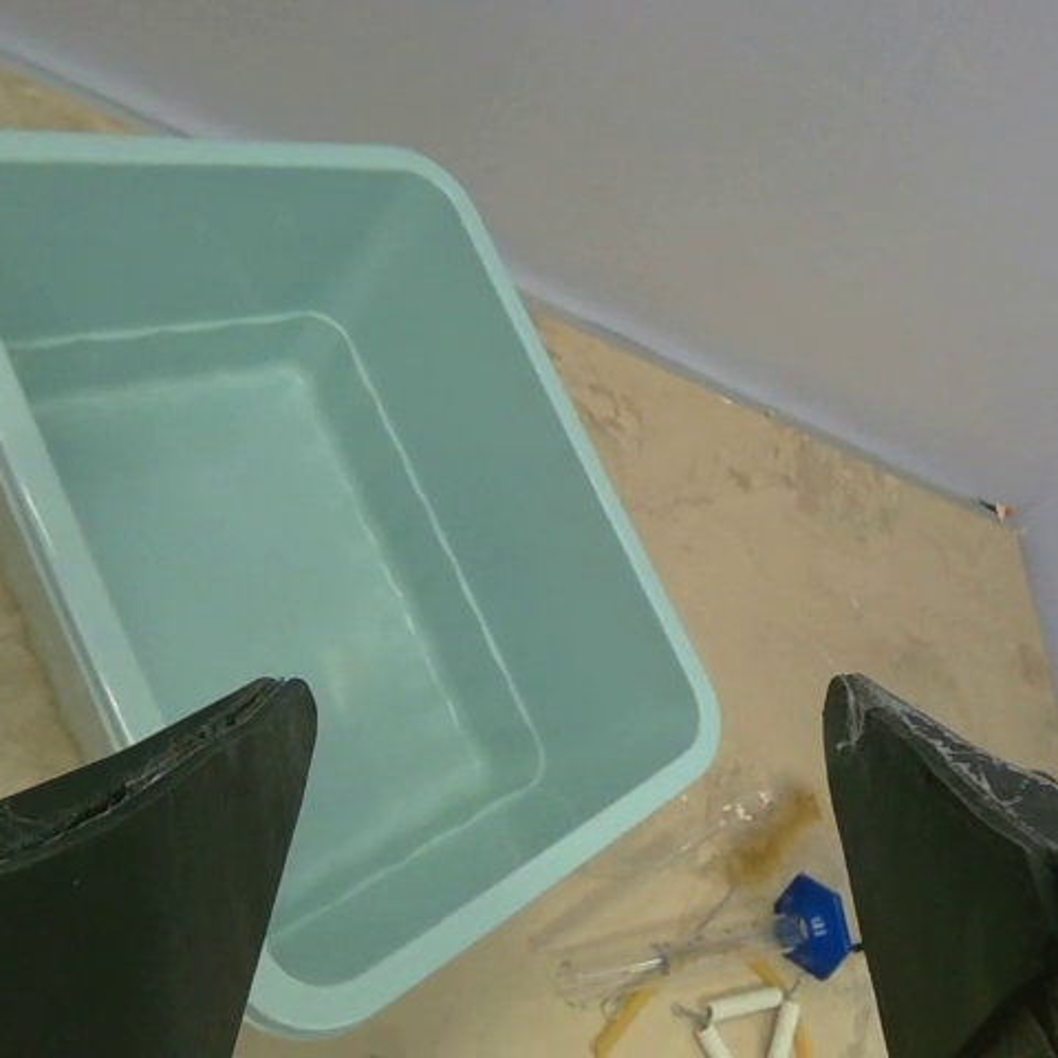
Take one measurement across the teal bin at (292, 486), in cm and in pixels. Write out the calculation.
Actual size ≈ 28.8 cm
Opposite edges: (108, 137), (497, 923)
Apparent size = √((497 − 108)² + (923 − 137)²) = 877 px
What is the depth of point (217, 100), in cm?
50.8
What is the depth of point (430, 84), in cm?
50.6
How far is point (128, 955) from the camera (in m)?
0.091
